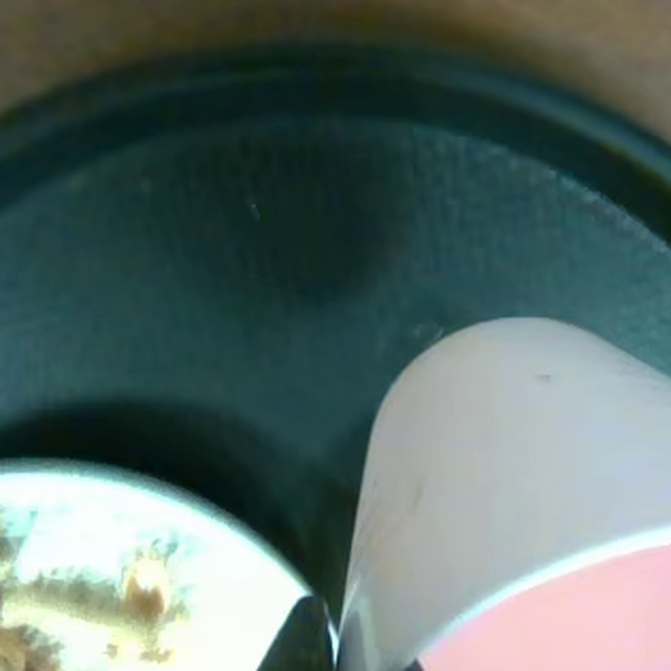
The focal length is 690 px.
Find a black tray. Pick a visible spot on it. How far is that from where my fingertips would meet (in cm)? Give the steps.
Where the fingertips would meet: at (337, 634), depth ≈ 9.5 cm
Black tray: at (143, 290), depth ≈ 20.0 cm
Ahead = object depth - fingertip depth = 20.0 - 9.5 = 10.5 cm
Right of the fingertips ≈ -5.6 cm
Down from the fingertips ≈ -6.1 cm
Straight-line distance = sqrt(ahead^2 + right^2 + down^2) = sqrt(10.5^2 + (-5.6)^2 + (-6.1)^2) = 13.4 cm
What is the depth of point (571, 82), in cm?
19.1
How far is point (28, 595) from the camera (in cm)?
21.2
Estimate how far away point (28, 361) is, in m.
0.205
